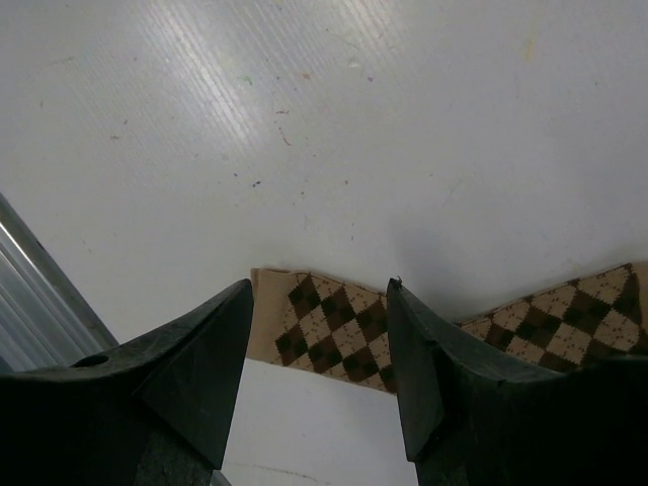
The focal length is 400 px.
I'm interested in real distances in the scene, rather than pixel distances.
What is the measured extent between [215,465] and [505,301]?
23.4 centimetres

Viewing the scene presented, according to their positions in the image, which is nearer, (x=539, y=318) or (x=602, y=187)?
(x=602, y=187)

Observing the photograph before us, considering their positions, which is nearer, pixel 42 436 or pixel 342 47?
pixel 42 436

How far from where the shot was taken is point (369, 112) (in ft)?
0.845

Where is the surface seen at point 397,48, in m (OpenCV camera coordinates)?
(0.040, -0.119, 0.245)

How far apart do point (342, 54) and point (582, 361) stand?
0.868ft

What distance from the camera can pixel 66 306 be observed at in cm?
32.8

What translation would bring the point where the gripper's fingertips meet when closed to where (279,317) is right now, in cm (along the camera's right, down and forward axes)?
(-3.3, 3.7, 14.1)

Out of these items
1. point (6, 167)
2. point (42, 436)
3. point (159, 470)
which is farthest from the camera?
point (6, 167)

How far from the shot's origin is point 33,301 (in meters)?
0.329

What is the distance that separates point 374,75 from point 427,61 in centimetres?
3.4

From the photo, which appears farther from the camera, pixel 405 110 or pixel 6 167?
pixel 6 167

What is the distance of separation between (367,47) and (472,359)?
22.3 centimetres

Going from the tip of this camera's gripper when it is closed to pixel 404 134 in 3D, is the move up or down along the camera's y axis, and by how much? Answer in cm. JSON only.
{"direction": "up", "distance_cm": 8.8}

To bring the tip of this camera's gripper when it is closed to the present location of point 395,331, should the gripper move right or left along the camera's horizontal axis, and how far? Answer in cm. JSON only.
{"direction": "right", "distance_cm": 2.5}

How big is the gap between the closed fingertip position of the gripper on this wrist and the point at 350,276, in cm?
14.2

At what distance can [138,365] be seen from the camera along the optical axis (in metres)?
0.073

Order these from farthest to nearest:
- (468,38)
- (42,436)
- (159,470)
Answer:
(468,38)
(159,470)
(42,436)

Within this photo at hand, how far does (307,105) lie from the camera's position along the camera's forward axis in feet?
0.857

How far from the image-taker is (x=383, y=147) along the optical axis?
0.262 meters

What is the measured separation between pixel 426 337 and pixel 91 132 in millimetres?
293

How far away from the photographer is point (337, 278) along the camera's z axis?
0.957ft

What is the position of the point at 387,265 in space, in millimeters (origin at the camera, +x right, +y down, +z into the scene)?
(39, 18, 284)

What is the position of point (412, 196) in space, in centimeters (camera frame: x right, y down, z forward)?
(5.4, -3.0, 26.9)

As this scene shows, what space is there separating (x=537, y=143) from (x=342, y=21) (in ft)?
0.471

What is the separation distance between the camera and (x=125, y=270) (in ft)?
1.026

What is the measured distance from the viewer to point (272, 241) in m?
0.290
